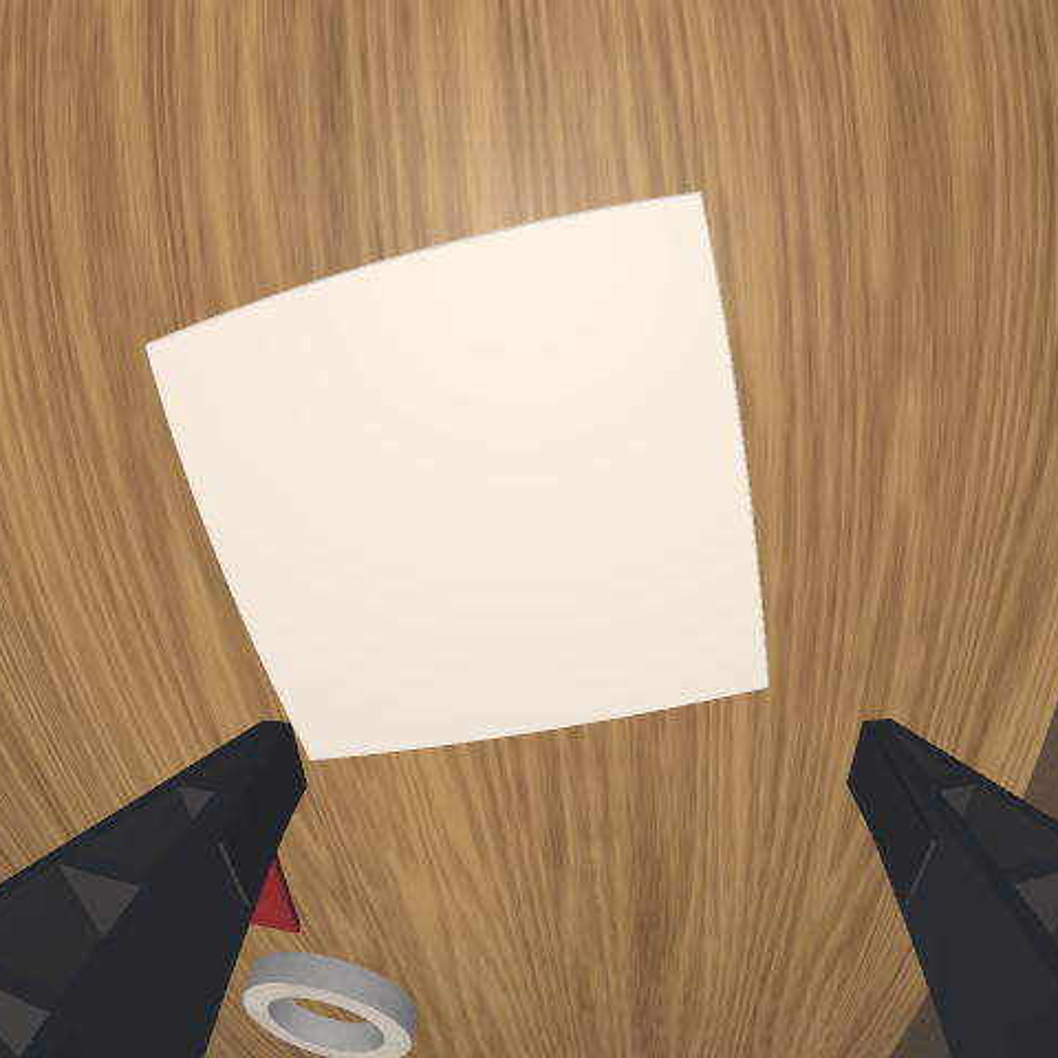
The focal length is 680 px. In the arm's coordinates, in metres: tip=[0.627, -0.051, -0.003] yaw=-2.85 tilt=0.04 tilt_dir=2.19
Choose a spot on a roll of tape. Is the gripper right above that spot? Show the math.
Roll of tape: at (333, 988)
Spot straight below the gripper: (572, 528)
Offset right in the image ≈ -0.136 m
Offset up in the image ≈ -0.284 m
Image right, in the arm's axes = (cos(yaw), sin(yaw)) = (cos(-2.85), sin(-2.85)) = (-0.958, -0.287)
Image up, in the arm's axes = (-sin(yaw), cos(yaw)) = (0.287, -0.958)
Move = offset right × image right + offset up × image up = -0.136 × (-0.958, -0.287) + (-0.284) × (0.287, -0.958) = (0.049, 0.311) m
Goal = tip + move = (0.627, -0.051) + (0.049, 0.311) = (0.676, 0.260) m
Length of the move = √(0.049² + 0.311²) = 0.315 m
Lined up (within 0.02 m)? 0.315 ≥ 0.02, so no
